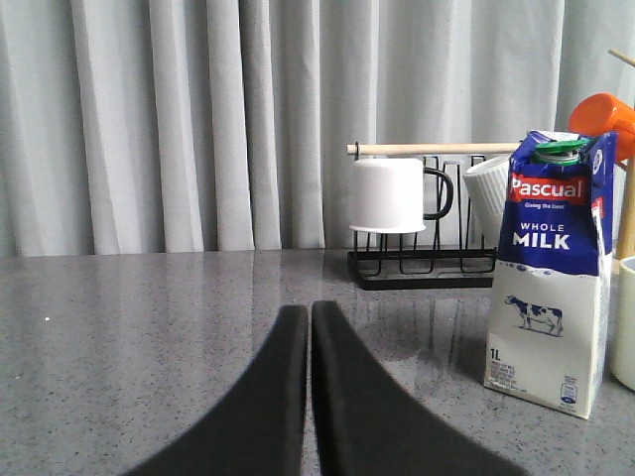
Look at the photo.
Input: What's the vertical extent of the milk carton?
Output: 7 inches
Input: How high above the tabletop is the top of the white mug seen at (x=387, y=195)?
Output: 6 inches
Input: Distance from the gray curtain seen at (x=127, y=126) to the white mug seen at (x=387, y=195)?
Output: 17 inches
